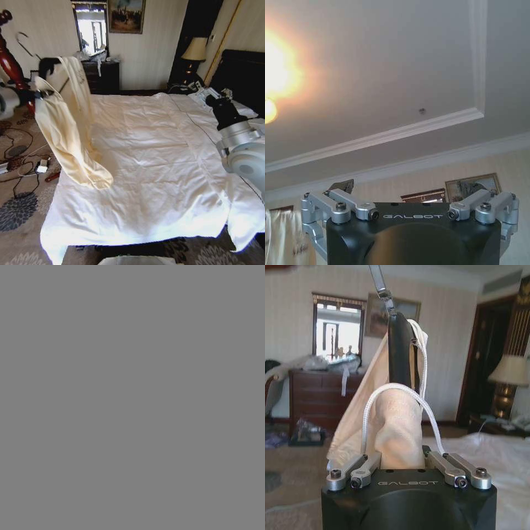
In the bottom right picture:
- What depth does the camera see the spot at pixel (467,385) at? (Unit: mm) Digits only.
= 3774
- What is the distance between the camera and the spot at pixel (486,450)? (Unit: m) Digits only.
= 1.652
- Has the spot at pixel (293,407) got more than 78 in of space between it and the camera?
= yes
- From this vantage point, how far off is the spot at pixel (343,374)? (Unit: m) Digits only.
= 2.813
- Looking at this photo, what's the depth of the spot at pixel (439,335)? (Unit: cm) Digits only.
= 358.4
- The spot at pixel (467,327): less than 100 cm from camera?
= no
